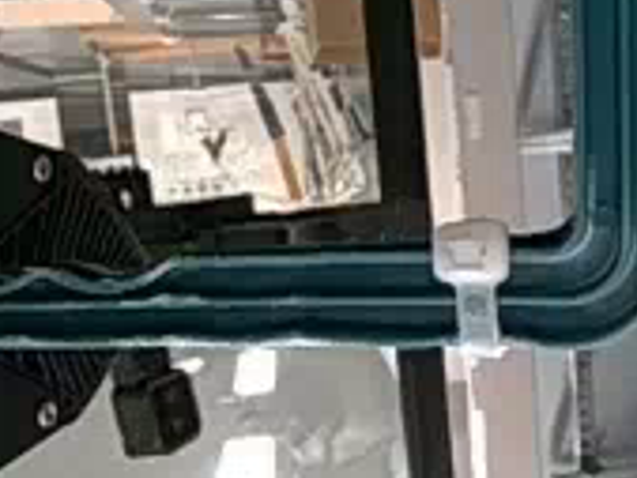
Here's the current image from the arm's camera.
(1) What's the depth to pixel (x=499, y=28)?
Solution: ~65.0 centimeters.
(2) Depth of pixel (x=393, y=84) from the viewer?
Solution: ~67.0 centimeters.
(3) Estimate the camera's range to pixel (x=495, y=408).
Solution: ~68.8 centimeters.
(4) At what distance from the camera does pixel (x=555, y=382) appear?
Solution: ~67.7 centimeters.
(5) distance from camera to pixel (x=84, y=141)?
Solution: ~82.8 centimeters.
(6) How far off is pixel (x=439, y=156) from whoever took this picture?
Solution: ~69.7 centimeters.
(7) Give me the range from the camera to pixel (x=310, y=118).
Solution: ~75.6 centimeters.
